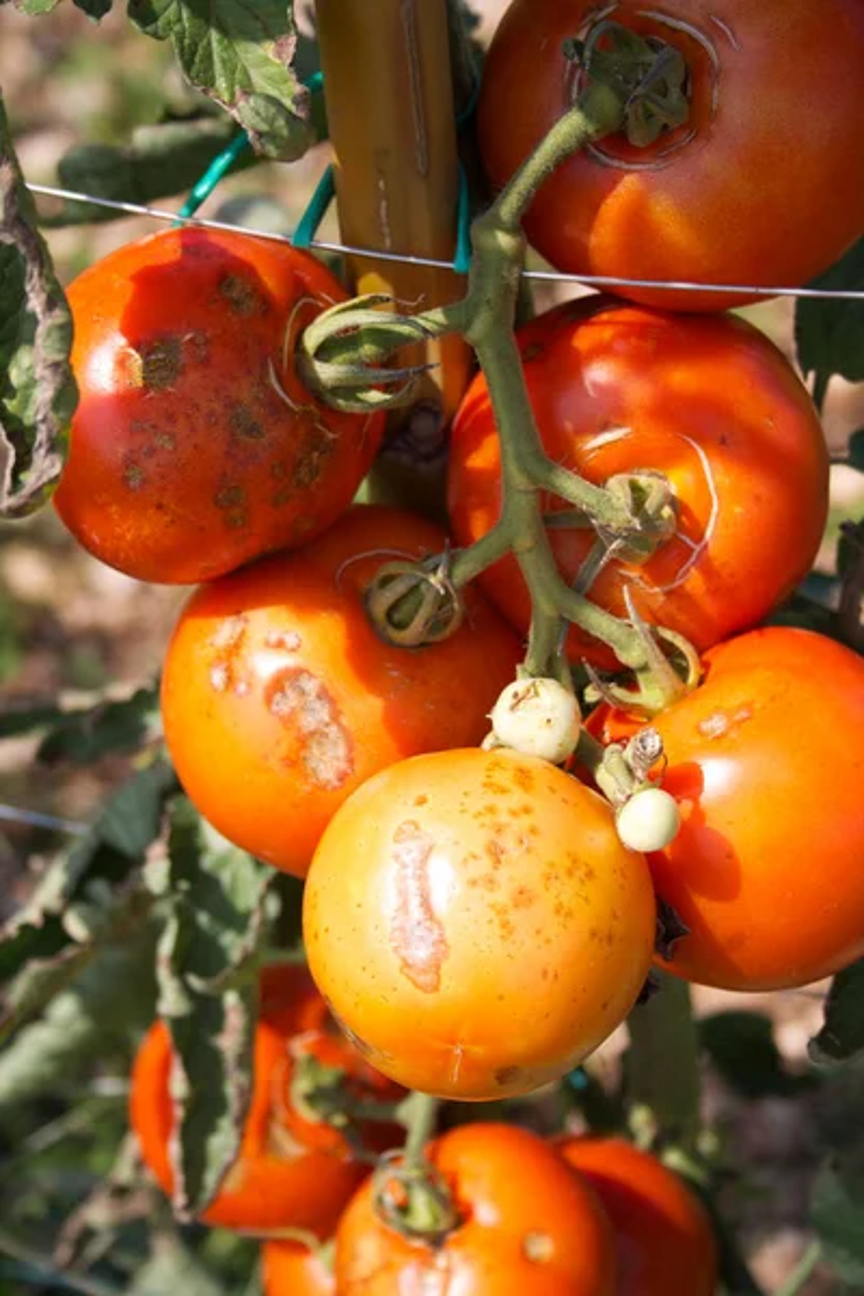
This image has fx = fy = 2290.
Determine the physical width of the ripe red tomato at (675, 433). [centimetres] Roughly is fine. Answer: about 7 centimetres
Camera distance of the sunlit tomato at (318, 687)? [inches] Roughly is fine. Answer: about 17 inches
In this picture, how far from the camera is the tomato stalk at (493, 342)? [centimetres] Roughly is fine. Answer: about 41 centimetres
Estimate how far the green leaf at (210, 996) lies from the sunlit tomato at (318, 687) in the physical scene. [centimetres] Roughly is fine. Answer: about 11 centimetres
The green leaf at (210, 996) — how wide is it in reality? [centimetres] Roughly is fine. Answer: about 2 centimetres
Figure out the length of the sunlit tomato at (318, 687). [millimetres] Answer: about 68 millimetres
